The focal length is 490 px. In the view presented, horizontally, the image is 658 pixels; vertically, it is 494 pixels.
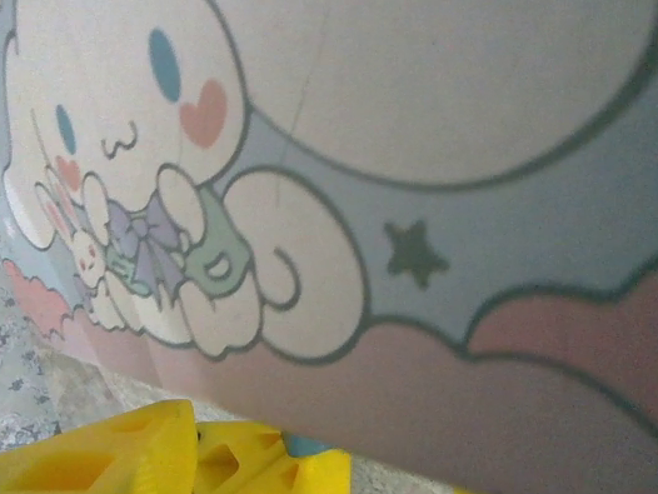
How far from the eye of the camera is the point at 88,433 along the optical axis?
0.248 feet

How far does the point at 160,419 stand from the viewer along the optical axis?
0.263ft

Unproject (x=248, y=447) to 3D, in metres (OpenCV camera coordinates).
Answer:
(-0.022, 0.055, 0.135)

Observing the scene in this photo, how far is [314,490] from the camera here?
0.412 feet

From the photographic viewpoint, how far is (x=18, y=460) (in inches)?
2.65

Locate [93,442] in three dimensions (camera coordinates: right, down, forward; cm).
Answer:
(-3.6, 3.0, 7.3)

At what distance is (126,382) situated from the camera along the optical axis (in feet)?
1.02

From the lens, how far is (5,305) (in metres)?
0.51

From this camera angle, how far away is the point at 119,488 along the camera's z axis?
62 millimetres

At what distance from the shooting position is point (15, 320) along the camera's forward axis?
514mm

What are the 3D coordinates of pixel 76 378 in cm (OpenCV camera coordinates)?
(-20.4, 10.6, 38.9)

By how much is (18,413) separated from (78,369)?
8.26 inches

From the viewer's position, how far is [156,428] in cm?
7.7

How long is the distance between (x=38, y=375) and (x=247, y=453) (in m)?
0.51
